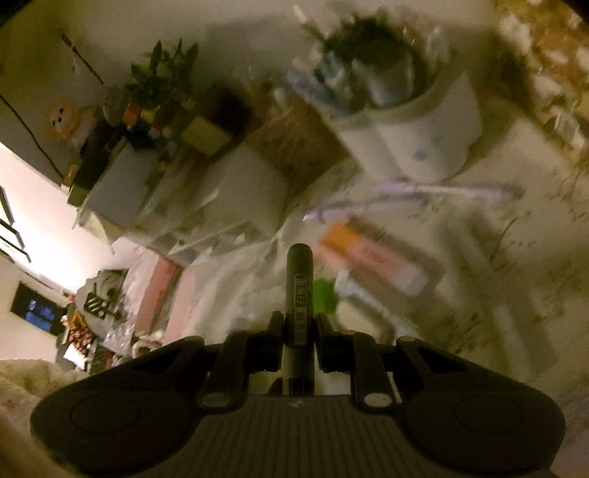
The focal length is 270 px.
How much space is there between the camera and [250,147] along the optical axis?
34.0cm

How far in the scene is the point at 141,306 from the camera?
1.894 feet

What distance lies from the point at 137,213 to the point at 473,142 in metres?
0.410

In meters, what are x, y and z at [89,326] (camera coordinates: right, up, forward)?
(-1.999, -0.685, 2.025)

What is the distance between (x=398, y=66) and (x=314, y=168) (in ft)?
0.669

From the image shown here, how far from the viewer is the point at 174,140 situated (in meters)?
0.337

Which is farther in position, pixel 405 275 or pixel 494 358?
pixel 405 275

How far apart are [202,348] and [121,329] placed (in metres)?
0.665

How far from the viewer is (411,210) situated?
0.779ft

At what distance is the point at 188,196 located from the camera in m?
0.340

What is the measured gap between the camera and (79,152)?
0.999 ft

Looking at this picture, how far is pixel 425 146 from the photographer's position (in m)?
0.195

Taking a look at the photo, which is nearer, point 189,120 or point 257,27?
point 257,27

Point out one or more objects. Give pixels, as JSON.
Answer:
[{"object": "dark marker", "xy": [299, 287]}]

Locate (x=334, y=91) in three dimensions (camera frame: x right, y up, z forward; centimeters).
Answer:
(3.0, 13.3, 19.1)

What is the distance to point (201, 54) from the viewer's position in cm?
27.7

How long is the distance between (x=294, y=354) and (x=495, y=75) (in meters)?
0.366

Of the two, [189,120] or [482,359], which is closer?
[482,359]
